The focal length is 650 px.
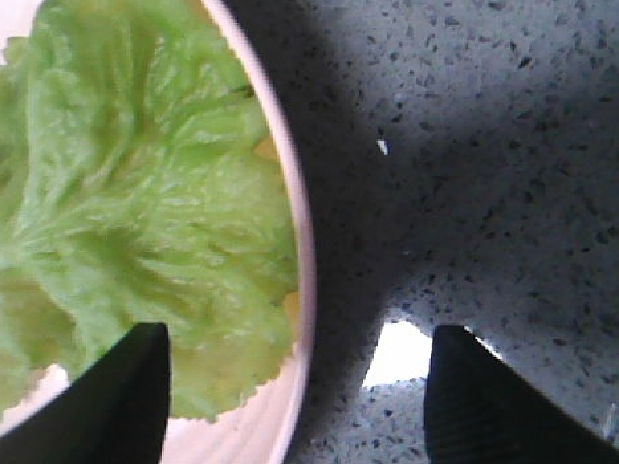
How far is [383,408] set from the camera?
171 millimetres

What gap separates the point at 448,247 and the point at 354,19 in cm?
6.0

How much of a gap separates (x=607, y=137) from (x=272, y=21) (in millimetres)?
85

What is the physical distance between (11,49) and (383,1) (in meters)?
0.113

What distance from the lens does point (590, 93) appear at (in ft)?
0.463

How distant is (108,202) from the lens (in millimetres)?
174

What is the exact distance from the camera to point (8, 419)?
0.741 ft

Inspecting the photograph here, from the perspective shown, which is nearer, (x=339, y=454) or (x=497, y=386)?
(x=497, y=386)

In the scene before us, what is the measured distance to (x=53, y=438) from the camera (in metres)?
0.079

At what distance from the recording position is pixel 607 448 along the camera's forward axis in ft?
0.265

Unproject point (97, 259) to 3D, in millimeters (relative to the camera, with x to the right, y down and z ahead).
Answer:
(-55, 7, 171)

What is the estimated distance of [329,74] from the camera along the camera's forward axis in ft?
0.537

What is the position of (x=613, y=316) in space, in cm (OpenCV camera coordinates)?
(6.6, 1.8, 14.5)

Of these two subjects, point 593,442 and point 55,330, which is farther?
point 55,330

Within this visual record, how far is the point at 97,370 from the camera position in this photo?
9.6cm

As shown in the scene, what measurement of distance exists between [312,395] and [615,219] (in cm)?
8.8

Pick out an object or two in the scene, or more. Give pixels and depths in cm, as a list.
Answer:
- leaf [104, 191]: 17.5 cm

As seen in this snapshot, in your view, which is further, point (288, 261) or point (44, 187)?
point (44, 187)
